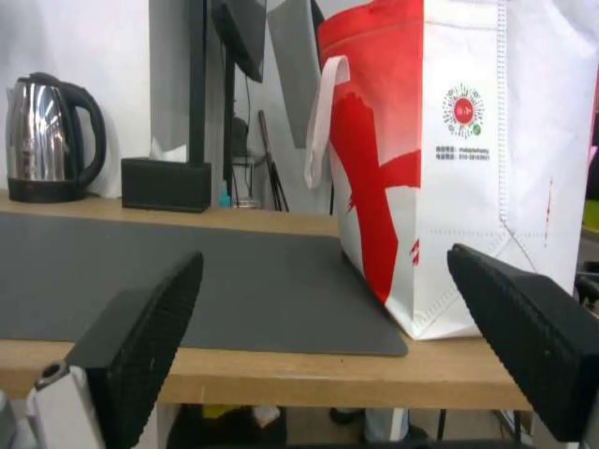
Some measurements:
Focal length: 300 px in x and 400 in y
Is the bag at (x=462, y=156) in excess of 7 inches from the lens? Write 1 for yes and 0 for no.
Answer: 1
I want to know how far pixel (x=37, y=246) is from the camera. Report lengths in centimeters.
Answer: 48.0 centimeters.
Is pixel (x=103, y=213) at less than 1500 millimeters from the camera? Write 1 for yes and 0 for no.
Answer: 1
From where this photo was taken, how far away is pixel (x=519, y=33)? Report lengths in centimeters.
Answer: 30.9 centimeters.
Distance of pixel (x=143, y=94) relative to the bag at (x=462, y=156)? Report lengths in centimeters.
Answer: 83.6 centimeters.
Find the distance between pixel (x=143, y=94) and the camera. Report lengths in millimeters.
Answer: 835 millimeters.
